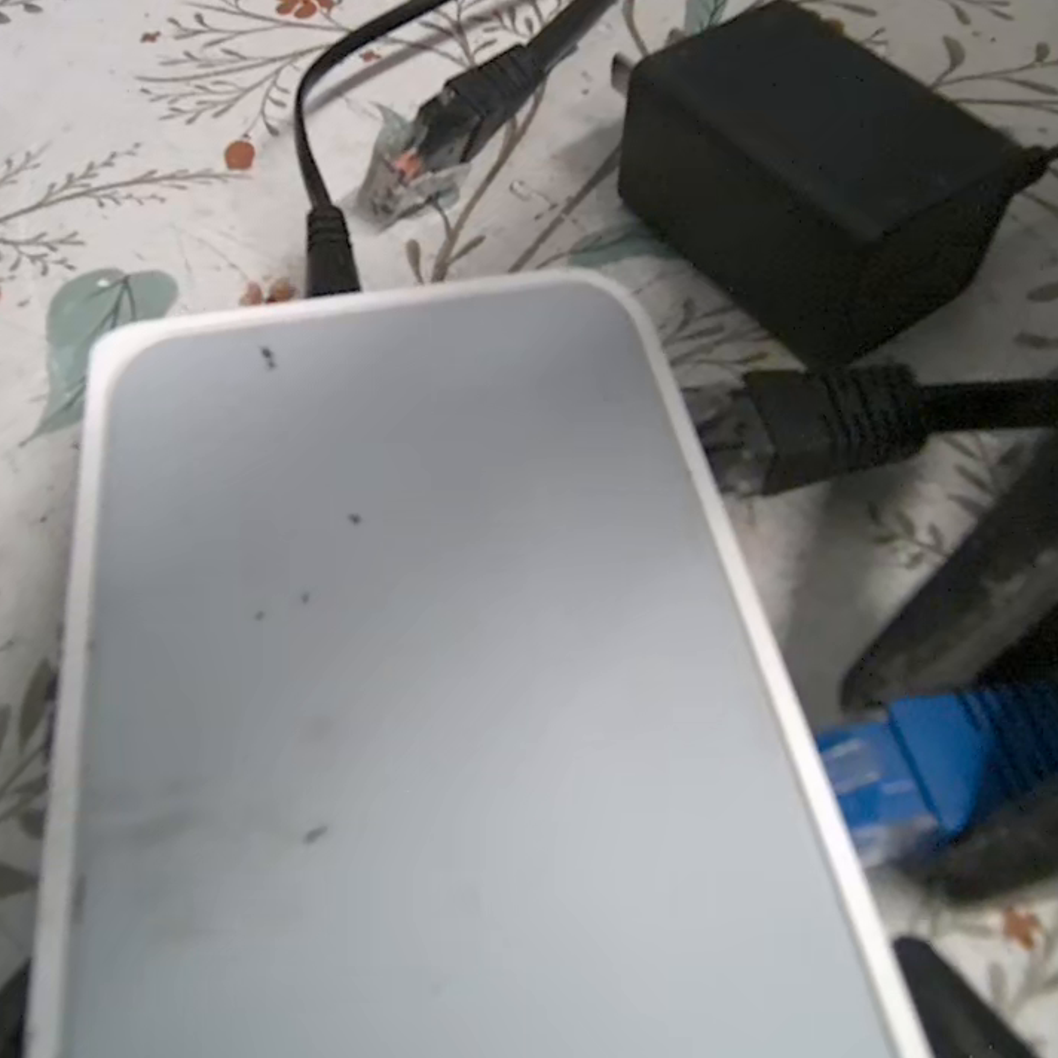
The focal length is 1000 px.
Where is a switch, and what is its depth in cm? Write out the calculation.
Location: (440, 773)
Opposite edges: (49, 797), (834, 797)
Apparent size = 834 − 49 = 785 px
Actual size ≈ 6.9 cm
Depth = focal length × actual size ÷ apparent size = 1000 × 6.9 ÷ 785 = 8.8 cm
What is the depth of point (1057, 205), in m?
0.174
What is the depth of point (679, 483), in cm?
11.0
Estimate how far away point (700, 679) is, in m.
0.095
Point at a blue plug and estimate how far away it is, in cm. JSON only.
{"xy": [953, 745], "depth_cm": 10.0}
